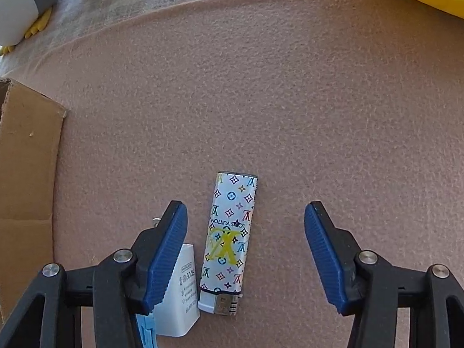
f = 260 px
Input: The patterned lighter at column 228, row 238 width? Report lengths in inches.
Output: 0.9 inches
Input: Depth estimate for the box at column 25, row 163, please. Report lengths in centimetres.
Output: 14.1 centimetres
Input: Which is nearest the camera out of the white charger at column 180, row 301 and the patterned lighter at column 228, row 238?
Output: The white charger
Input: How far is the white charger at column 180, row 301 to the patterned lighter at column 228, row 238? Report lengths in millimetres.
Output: 42 millimetres
